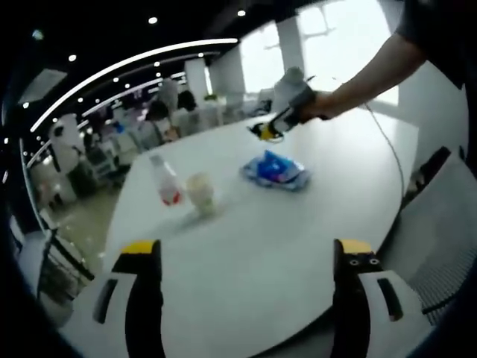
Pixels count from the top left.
What does the white cup measure lengthwise?
=> 10.1 cm
Camera distance of the bottle at [166, 180]?
=> 29.0 cm
